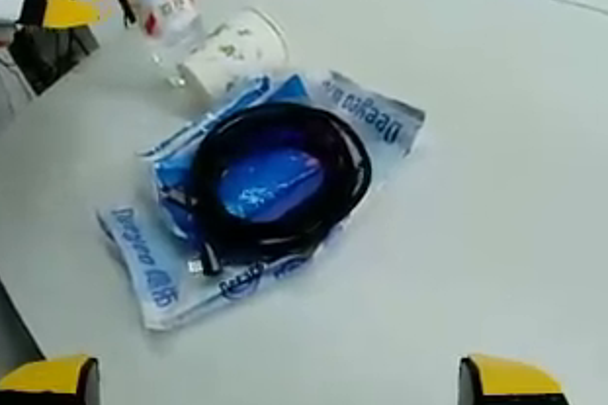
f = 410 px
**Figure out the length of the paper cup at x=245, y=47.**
Approx. 3.6 inches

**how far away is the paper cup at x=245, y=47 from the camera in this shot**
Approx. 13.1 inches

